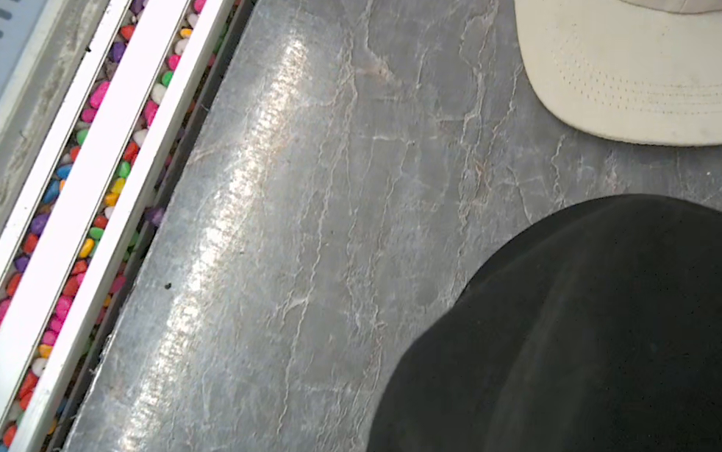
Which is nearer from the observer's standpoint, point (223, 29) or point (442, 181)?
point (442, 181)

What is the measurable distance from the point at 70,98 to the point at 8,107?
0.105 feet

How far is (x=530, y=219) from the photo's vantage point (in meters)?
0.289

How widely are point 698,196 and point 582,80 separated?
102 millimetres

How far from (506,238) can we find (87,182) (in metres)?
0.244

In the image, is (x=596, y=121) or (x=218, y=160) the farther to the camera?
(x=218, y=160)

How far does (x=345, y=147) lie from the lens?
0.304m

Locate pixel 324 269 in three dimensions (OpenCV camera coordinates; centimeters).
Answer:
(-1.8, 2.4, 29.5)

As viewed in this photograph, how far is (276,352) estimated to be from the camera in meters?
0.291

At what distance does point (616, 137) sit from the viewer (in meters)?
0.275

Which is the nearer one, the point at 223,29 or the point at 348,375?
the point at 348,375

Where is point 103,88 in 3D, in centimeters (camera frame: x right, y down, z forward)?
(-14.6, -7.4, 32.4)

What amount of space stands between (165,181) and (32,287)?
8.9 cm

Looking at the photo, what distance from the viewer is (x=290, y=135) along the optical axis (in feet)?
1.007

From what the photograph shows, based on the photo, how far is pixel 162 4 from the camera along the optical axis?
32.5 centimetres

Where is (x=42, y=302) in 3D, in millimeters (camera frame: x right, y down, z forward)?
(-173, 41, 308)

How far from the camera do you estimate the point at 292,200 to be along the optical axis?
30.2cm

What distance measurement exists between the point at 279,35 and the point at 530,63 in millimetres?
152

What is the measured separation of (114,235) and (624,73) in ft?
1.017

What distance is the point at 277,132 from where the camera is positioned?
0.308 m

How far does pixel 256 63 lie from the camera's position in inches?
12.36
